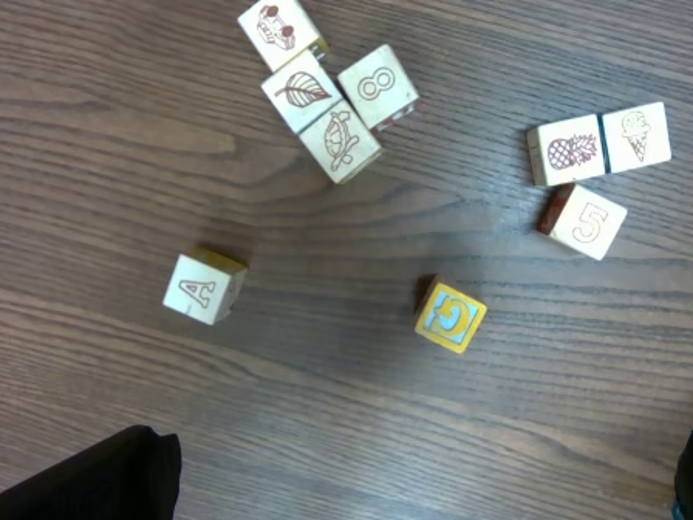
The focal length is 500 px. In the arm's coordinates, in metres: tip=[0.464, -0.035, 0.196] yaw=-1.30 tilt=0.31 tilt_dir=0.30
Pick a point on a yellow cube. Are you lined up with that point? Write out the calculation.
Yellow cube: at (454, 311)
Going straight down, the gripper lands at: (410, 286)
Gap right in the image ≈ 0.024 m
Gap up in the image ≈ -0.009 m
Image right, in the arm's axes = (cos(yaw), sin(yaw)) = (cos(-1.30), sin(-1.30)) = (0.267, -0.964)
Image up, in the arm's axes = (-sin(yaw), cos(yaw)) = (0.964, 0.267)
Move = gap right * image right + gap up * image up = 0.024 * (0.267, -0.964) + (-0.009) * (0.964, 0.267) = (-0.002, -0.026) m
Target = tip + move = (0.464, -0.035) + (-0.002, -0.026) = (0.462, -0.061) m
Length of the move = sqrt((-0.002)^2 + (-0.026)^2) = 0.026 m
Lined up (within 0.02 m)? 0.026 >= 0.02, so no
